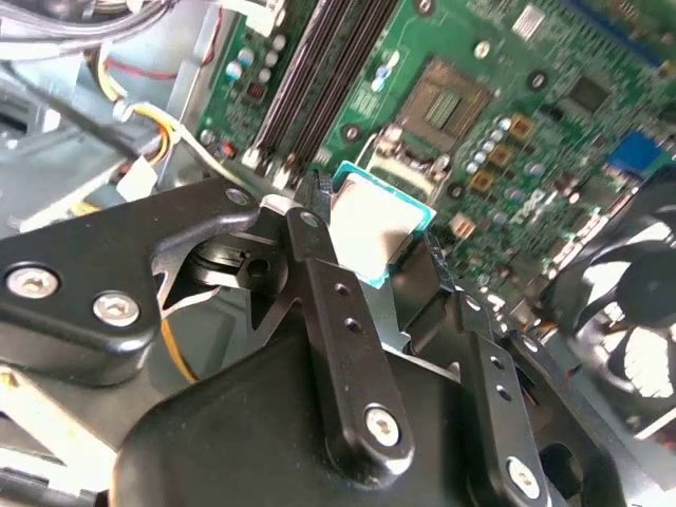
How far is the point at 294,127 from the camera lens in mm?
239

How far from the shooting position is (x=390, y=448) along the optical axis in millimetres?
62

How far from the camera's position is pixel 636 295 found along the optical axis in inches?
7.25

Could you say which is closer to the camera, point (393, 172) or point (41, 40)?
point (41, 40)

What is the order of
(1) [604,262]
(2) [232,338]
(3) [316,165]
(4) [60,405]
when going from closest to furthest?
(4) [60,405] < (1) [604,262] < (3) [316,165] < (2) [232,338]

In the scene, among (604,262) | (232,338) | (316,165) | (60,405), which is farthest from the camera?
(232,338)

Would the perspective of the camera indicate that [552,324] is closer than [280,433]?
No

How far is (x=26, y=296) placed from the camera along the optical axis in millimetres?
61

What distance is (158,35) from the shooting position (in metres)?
0.23

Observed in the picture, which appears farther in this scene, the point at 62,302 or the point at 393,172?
the point at 393,172

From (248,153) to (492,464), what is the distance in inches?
7.79

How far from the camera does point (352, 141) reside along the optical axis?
0.25 meters

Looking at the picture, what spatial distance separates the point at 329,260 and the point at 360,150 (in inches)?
6.33

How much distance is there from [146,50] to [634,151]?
284 mm

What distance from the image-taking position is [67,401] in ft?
0.20

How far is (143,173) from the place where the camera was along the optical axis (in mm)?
190

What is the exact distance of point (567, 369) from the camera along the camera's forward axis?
9.01 inches

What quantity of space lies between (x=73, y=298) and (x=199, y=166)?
0.713 ft

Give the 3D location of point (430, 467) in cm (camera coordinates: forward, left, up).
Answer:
(7.0, -1.6, -3.7)

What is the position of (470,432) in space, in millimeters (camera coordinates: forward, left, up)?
(79, -25, -35)

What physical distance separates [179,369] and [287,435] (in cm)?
18.7

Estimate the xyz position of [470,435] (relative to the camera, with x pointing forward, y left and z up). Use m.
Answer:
(0.078, -0.025, -0.035)

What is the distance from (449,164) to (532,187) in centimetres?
5.6
